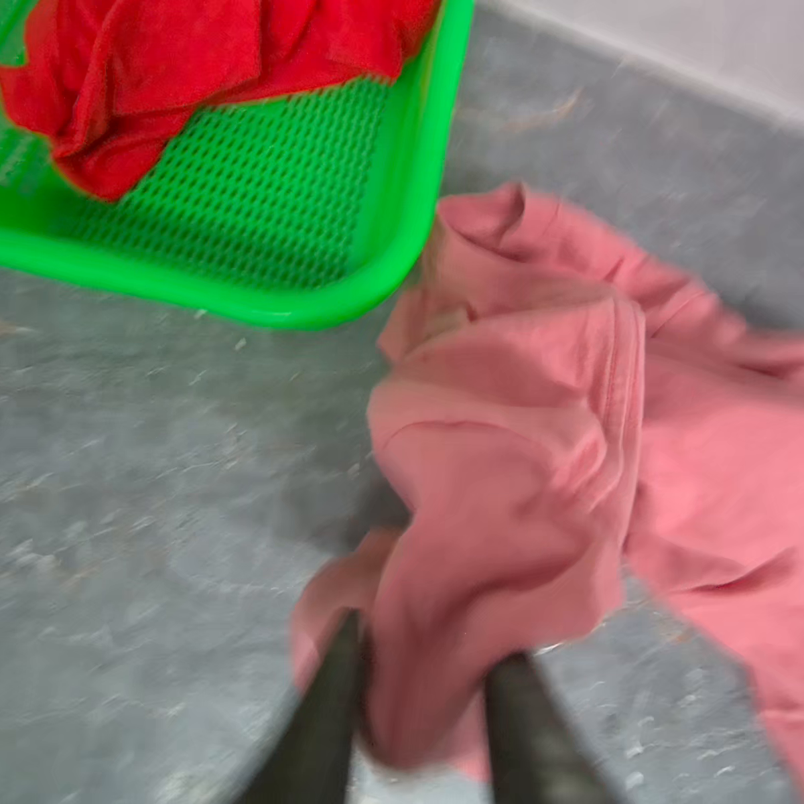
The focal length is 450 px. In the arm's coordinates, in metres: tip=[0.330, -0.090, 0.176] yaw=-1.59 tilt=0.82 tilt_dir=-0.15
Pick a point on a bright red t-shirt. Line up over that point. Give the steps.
Bright red t-shirt: pixel (169, 84)
Where the gripper would land: (377, 595)
Error right in the picture ≈ -0.134 m
Error up in the picture ≈ 0.271 m
Picture right, in the arm's axes = (cos(yaw), sin(yaw)) = (cos(-1.59), sin(-1.59)) = (-0.019, -1.000)
Picture up, in the arm's axes = (-sin(yaw), cos(yaw)) = (1.000, -0.019)
Move = error right · picture right + error up · picture up = -0.134 · (-0.019, -1.000) + 0.271 · (1.000, -0.019) = (0.274, 0.129) m
Target = tip + move = (0.330, -0.090) + (0.274, 0.129) = (0.604, 0.039) m
Distance to move = √(0.274² + 0.129²) = 0.303 m
Lined up already (within 0.02 m)? 0.303 ≥ 0.02, so no
